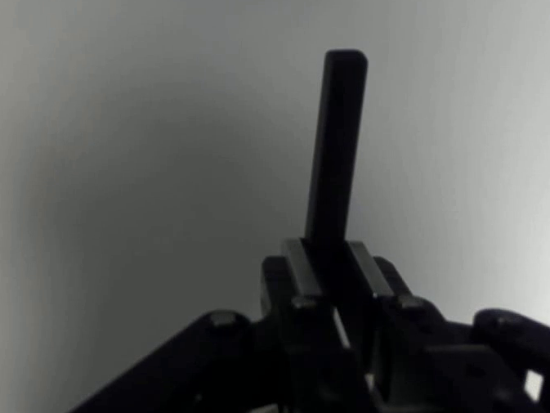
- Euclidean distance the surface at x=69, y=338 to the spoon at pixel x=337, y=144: 8.5 in
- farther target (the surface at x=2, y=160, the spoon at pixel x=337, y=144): the surface at x=2, y=160
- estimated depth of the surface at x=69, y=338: 12.2 in
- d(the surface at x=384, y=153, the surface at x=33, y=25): 8.0 in
